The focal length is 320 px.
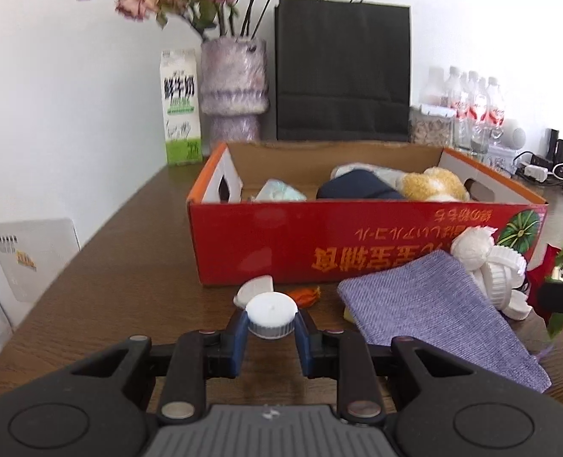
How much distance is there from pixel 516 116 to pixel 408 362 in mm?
913

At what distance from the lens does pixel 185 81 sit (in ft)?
1.788

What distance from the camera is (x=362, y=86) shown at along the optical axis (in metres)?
0.545

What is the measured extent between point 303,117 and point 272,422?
1.873ft

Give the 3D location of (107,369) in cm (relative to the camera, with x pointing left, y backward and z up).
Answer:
(5.0, -7.6, -4.1)

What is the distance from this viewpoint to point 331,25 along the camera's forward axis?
503 mm

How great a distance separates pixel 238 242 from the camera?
0.737 ft

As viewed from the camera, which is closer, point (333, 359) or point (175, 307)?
point (333, 359)

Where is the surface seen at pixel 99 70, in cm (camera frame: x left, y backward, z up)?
(42.8, -59.9, 38.2)

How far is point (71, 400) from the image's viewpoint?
51 mm

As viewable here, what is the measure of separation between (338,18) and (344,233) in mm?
487

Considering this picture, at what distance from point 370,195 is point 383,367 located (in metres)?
0.225

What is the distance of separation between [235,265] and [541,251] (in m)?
0.356

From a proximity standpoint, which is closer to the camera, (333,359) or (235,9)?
(333,359)

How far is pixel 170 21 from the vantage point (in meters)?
0.565

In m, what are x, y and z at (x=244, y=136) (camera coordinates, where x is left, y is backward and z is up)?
(0.070, -0.590, 0.176)

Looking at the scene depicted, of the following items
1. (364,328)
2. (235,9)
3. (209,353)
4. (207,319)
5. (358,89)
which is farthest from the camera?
(358,89)

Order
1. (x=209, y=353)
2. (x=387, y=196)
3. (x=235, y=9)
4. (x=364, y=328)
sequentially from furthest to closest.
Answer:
(x=235, y=9) → (x=387, y=196) → (x=364, y=328) → (x=209, y=353)

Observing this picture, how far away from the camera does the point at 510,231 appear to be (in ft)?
0.774

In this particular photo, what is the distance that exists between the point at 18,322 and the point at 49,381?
1422 mm

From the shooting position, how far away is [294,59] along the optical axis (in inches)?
20.65

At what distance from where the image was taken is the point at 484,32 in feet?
1.855
